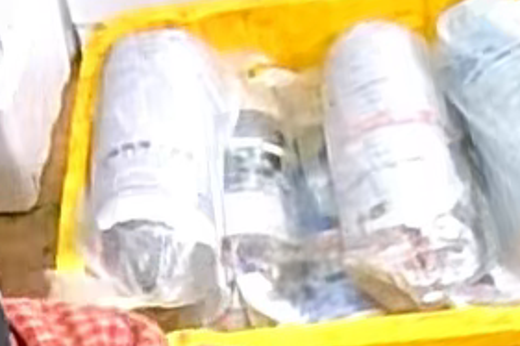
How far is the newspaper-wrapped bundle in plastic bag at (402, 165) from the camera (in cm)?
97.2
